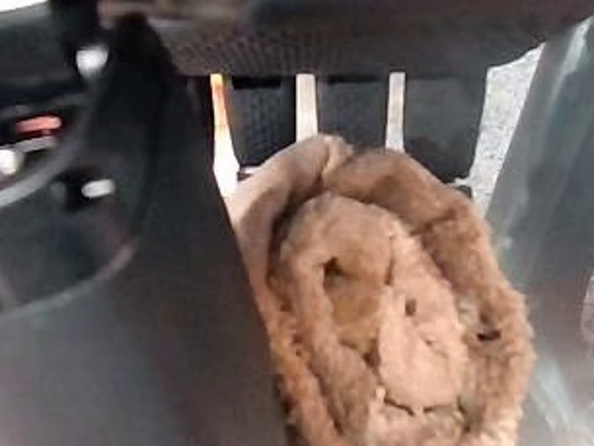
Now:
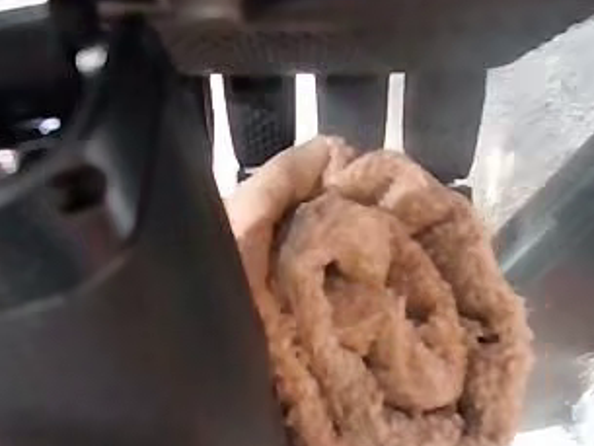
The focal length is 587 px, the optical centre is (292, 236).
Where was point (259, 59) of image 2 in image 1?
on the gripper
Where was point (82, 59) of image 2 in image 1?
on the gripper
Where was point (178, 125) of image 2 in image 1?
on the gripper
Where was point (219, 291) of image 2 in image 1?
on the gripper
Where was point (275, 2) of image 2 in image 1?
on the gripper
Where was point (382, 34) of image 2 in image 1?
on the gripper
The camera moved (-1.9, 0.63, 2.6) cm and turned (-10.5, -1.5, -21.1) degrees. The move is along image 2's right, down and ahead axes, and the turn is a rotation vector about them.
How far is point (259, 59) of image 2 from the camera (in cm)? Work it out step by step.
Same point in image 1: it moves with the camera, so can't triangulate
Estimated depth ≈ 7.6 cm
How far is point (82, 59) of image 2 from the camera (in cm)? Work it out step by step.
Same point in image 1: it moves with the camera, so can't triangulate
Estimated depth ≈ 5.6 cm
